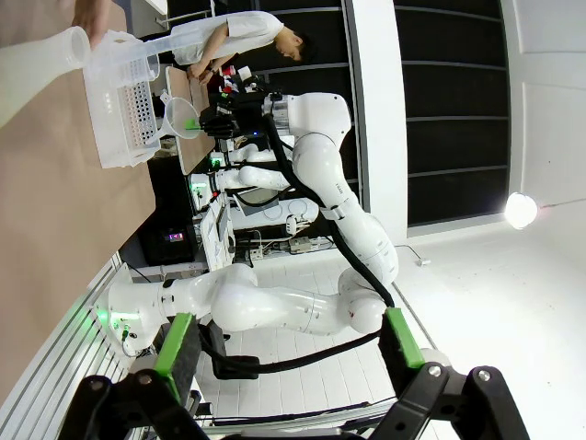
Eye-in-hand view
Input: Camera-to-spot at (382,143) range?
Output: 15.2ft
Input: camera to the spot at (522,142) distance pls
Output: 15.3ft
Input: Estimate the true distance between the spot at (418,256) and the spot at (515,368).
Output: 7.8ft
